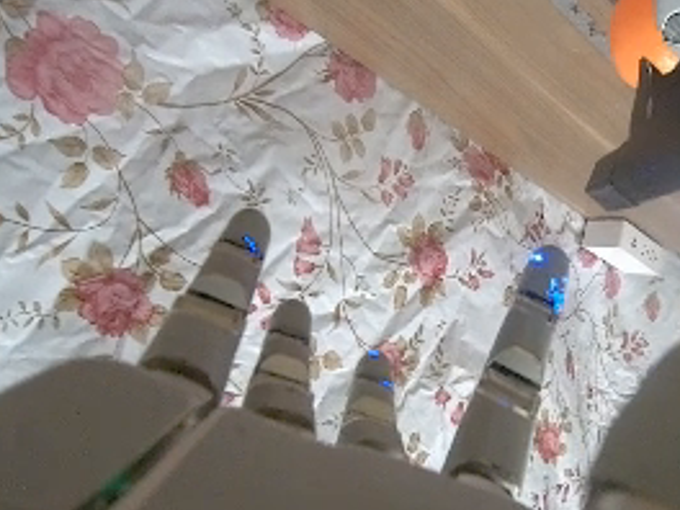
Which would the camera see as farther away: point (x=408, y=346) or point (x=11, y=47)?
point (x=408, y=346)
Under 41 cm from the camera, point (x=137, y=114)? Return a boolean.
false
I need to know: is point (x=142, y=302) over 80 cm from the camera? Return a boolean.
false
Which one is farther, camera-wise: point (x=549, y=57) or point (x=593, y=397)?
point (x=593, y=397)
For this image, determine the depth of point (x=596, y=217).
approximately 84.6 cm
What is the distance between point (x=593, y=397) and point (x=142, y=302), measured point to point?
approximately 65.7 cm
